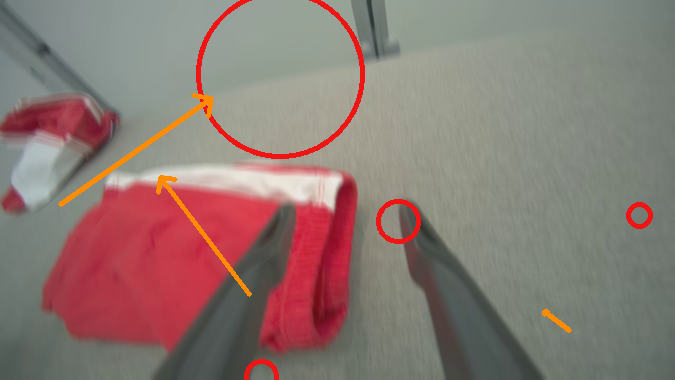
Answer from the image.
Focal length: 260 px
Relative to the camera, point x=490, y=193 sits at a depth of 7.6 inches.
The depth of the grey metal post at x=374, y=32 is 26.4 inches.
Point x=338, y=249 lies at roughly 6.9 inches from the camera.
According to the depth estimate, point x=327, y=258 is 6.7 inches from the camera.
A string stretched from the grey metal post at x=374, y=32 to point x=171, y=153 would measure 22.9 inches.
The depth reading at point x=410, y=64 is 13.0 inches.
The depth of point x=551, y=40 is 11.3 inches.
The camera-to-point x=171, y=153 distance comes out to 13.5 inches.
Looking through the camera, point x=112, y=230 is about 9.6 inches away.
